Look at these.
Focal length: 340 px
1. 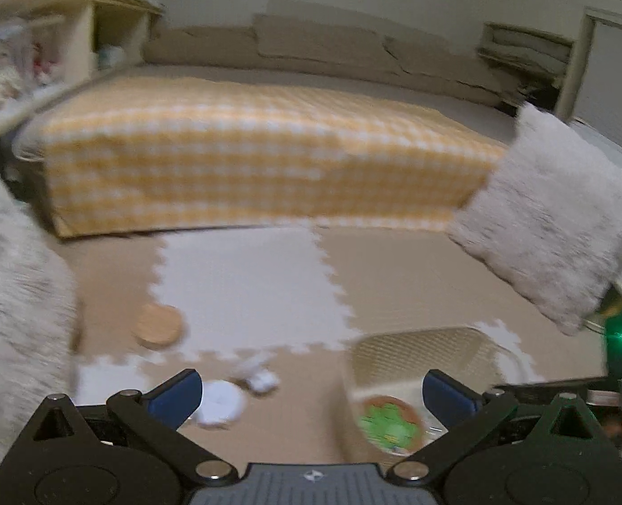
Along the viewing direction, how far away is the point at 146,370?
Approx. 35.1 cm.
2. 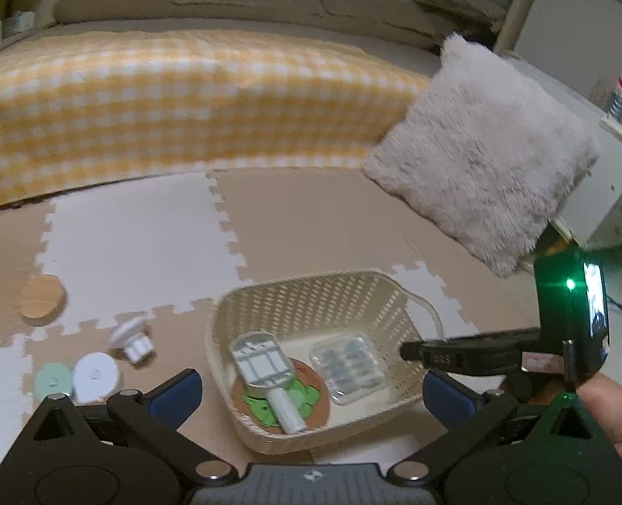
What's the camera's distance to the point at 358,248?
Approx. 50.0 cm.
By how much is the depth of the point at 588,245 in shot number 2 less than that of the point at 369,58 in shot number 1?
98.5 cm.
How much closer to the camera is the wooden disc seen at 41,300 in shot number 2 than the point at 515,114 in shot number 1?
135.7 cm.
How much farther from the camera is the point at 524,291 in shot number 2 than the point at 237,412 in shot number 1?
22.3 cm.
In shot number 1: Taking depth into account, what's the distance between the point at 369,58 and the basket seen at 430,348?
Approx. 160.1 cm.
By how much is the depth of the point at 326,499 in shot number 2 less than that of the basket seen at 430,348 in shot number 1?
31.1 cm.
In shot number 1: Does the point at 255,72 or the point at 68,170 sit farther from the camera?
The point at 255,72.
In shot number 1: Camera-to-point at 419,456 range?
Approx. 6.0 cm.
